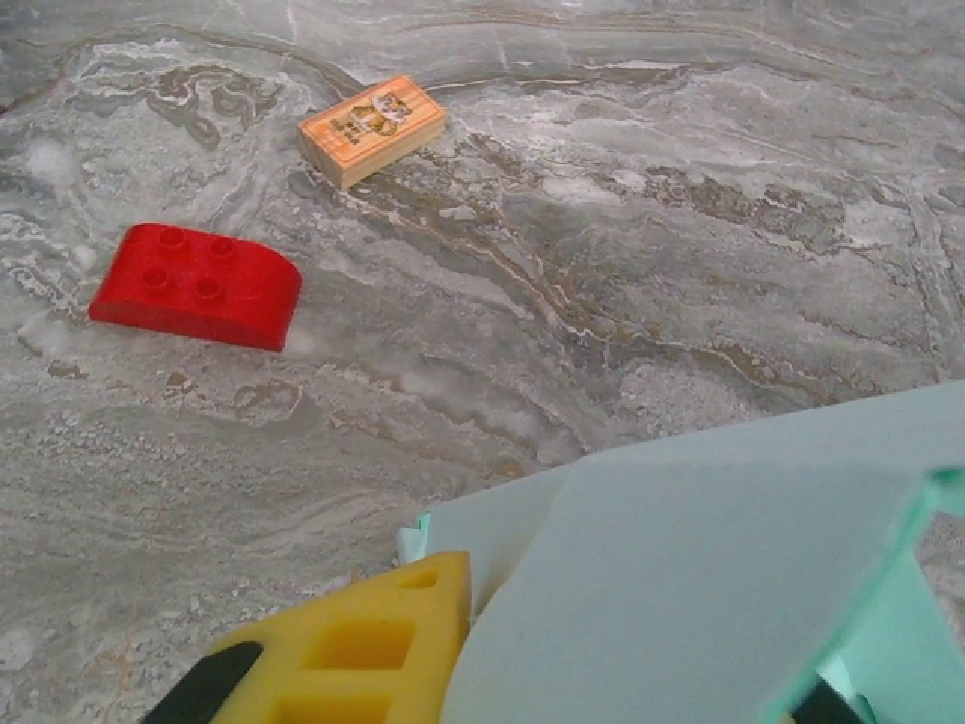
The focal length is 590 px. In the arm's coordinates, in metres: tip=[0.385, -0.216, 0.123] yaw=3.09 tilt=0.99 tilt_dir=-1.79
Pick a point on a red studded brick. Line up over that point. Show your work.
Red studded brick: pixel (196, 284)
Where the gripper would land: (412, 640)
Offset right in the image ~ -0.082 m
Offset up in the image ~ 0.101 m
Image right, in the arm's axes = (cos(yaw), sin(yaw)) = (cos(3.09), sin(3.09)) = (-0.999, 0.052)
Image up, in the arm's axes = (-sin(yaw), cos(yaw)) = (-0.052, -0.999)
Move = offset right * image right + offset up * image up = -0.082 * (-0.999, 0.052) + 0.101 * (-0.052, -0.999) = (0.077, -0.105) m
Target = tip + move = (0.385, -0.216) + (0.077, -0.105) = (0.462, -0.321) m
Distance to move = sqrt(0.077**2 + (-0.105)**2) = 0.130 m
Lined up before the move (within 0.02 m)? 0.130 >= 0.02, so no
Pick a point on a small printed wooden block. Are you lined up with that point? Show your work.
Small printed wooden block: pixel (371, 128)
Where the gripper would land: (412, 640)
Offset right in the image ~ -0.035 m
Offset up in the image ~ 0.193 m
Image right, in the arm's axes = (cos(yaw), sin(yaw)) = (cos(3.09), sin(3.09)) = (-0.999, 0.052)
Image up, in the arm's axes = (-sin(yaw), cos(yaw)) = (-0.052, -0.999)
Move = offset right * image right + offset up * image up = -0.035 * (-0.999, 0.052) + 0.193 * (-0.052, -0.999) = (0.025, -0.195) m
Target = tip + move = (0.385, -0.216) + (0.025, -0.195) = (0.410, -0.411) m
Distance to move = sqrt(0.025**2 + (-0.195)**2) = 0.197 m
Lined up (within 0.02 m)? 0.197 >= 0.02, so no
